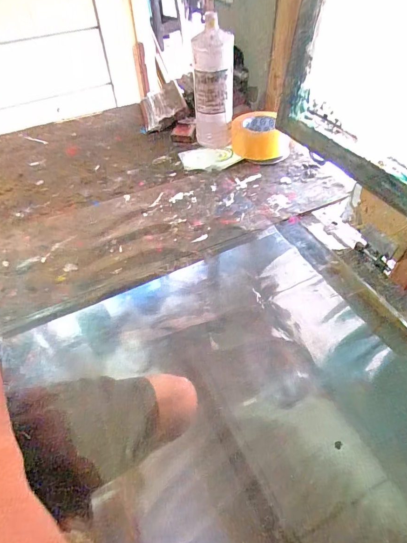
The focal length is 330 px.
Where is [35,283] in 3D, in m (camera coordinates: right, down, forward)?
(-0.259, 0.019, 0.508)

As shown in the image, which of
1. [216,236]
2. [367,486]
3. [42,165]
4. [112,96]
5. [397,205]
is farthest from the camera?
[112,96]

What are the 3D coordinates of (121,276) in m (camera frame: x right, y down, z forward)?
(-0.126, 0.008, 0.506)

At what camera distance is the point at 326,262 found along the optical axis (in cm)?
51.3

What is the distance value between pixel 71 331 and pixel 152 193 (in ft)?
1.937

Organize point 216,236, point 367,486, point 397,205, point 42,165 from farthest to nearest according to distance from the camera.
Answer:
point 367,486 → point 42,165 → point 216,236 → point 397,205

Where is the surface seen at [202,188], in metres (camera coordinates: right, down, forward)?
(-0.001, -0.163, 0.641)

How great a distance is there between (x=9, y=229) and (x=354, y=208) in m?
0.584

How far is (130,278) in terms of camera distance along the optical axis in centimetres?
50.5

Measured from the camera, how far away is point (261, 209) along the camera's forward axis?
1.975 feet

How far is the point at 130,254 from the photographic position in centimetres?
54.0

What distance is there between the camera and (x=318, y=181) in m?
0.644

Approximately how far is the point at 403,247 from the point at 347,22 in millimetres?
349

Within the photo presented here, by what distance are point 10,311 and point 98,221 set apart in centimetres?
21.0

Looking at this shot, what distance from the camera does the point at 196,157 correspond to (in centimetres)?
70.9

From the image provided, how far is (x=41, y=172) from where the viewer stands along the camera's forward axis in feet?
2.254

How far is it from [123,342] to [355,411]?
0.719 m

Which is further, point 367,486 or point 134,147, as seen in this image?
point 367,486

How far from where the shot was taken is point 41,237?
0.565m

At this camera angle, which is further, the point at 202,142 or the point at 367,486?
the point at 367,486

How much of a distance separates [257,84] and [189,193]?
379 millimetres

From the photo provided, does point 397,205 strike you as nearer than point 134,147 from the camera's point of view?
Yes

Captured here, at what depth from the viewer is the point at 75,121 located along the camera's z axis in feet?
2.741
